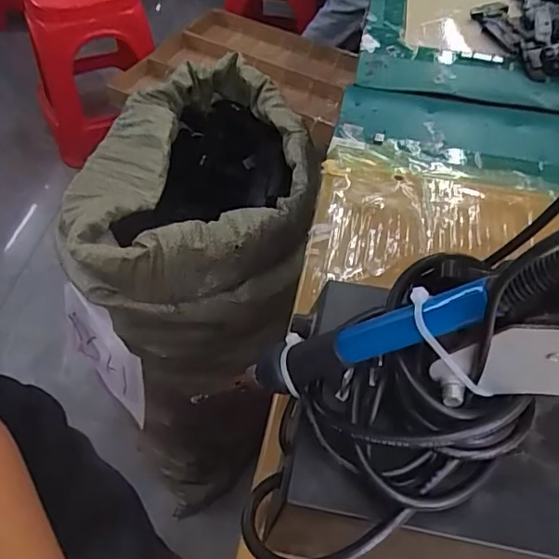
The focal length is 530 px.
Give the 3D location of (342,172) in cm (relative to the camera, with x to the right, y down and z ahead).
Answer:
(5.0, -8.5, 42.2)

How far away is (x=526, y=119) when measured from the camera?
1.524ft

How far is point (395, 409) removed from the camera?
0.720 ft

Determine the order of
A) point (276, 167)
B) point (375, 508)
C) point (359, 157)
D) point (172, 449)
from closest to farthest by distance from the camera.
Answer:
point (375, 508)
point (359, 157)
point (276, 167)
point (172, 449)

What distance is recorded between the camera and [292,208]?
0.596 m

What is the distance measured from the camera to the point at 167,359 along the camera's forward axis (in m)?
0.644

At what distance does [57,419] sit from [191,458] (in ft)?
1.433

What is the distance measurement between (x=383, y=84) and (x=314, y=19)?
43.40 inches

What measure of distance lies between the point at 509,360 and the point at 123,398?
63.1cm

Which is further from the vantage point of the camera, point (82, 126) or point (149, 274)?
point (82, 126)

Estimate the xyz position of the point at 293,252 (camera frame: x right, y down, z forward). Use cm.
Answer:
(1.7, -3.2, 62.5)

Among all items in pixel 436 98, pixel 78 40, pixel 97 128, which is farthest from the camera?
pixel 97 128

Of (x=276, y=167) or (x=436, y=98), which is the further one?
(x=276, y=167)

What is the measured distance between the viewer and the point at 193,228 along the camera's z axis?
1.803ft

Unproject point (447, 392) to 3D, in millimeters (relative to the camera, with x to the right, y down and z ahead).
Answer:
(63, 42, 199)

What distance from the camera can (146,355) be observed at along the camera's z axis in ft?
2.138

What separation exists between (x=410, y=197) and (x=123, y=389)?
48.3 cm

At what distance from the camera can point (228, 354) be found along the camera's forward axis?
2.139 feet

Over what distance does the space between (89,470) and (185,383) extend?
20.4 centimetres

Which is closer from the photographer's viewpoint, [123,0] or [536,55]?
[536,55]

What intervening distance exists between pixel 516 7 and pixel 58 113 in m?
1.309

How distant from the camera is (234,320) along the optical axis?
2.050 feet

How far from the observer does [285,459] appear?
25.3cm
